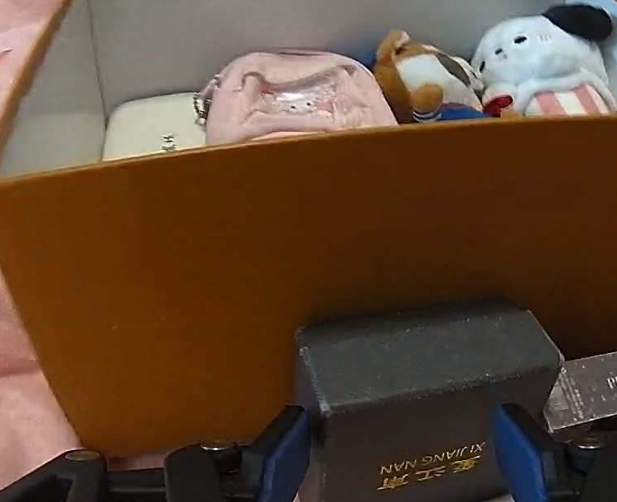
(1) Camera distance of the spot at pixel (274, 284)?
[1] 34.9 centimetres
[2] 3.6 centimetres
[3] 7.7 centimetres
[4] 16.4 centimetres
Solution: [4]
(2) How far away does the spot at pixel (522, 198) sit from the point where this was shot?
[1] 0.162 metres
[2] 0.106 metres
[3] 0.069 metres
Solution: [1]
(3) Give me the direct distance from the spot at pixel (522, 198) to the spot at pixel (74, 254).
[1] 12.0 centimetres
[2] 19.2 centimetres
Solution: [1]
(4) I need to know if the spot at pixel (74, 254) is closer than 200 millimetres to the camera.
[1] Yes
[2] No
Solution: [1]
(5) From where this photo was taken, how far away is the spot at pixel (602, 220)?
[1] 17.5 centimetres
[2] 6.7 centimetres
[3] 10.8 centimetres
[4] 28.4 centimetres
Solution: [1]
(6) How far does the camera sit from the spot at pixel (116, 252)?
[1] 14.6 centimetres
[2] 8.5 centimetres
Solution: [1]
